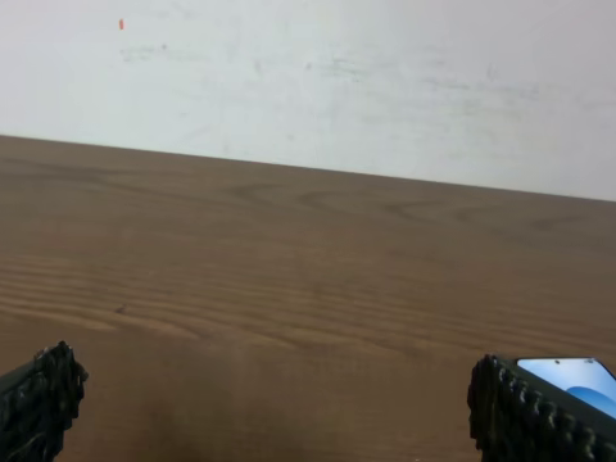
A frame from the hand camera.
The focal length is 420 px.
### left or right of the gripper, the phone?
Right.

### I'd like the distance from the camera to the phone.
Around 12.5 inches.

